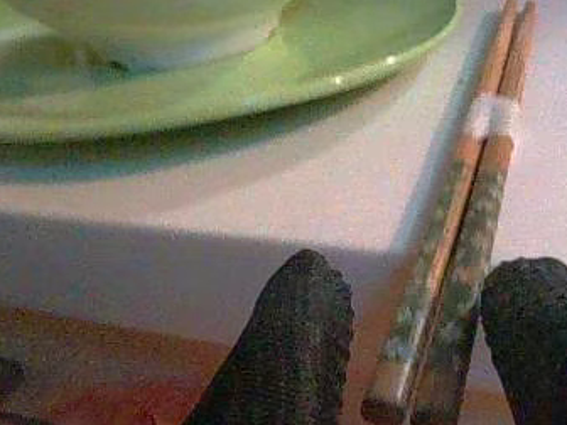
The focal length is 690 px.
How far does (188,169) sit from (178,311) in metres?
0.041

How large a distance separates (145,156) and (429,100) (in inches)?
3.47

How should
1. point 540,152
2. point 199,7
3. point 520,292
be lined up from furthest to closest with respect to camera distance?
point 199,7 → point 540,152 → point 520,292

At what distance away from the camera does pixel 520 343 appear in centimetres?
8.4

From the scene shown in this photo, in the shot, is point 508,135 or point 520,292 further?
point 508,135

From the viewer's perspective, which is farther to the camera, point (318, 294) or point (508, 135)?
point (508, 135)

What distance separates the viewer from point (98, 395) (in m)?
0.227

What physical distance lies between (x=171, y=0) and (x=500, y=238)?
0.444ft

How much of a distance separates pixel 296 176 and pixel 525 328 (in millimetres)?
107

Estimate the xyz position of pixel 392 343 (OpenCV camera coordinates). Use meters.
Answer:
(0.017, 0.021, 0.104)

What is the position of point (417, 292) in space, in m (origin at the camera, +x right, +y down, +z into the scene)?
(0.024, 0.014, 0.117)

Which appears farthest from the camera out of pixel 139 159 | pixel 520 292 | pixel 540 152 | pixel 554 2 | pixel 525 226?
pixel 554 2

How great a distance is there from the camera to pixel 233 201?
6.99 inches

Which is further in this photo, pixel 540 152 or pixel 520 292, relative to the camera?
pixel 540 152

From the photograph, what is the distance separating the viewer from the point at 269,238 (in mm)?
161

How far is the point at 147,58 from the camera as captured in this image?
0.814ft

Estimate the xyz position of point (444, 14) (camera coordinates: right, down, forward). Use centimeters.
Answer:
(5.9, -7.3, 24.6)

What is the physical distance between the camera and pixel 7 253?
19.8 centimetres

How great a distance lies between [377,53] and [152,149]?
88mm

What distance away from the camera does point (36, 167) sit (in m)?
0.211

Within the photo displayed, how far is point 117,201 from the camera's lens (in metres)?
0.186

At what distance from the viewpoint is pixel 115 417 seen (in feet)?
0.717

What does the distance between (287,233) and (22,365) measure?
134 millimetres
